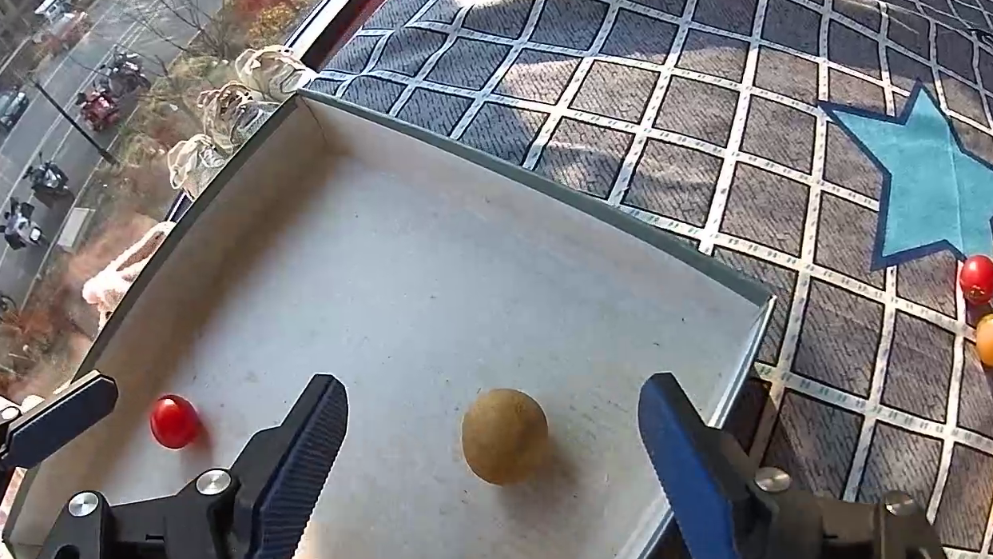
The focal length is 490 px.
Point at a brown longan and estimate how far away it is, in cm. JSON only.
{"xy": [506, 436], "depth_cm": 12.6}
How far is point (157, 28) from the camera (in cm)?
76.4
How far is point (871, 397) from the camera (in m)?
0.126
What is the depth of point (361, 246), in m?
0.194
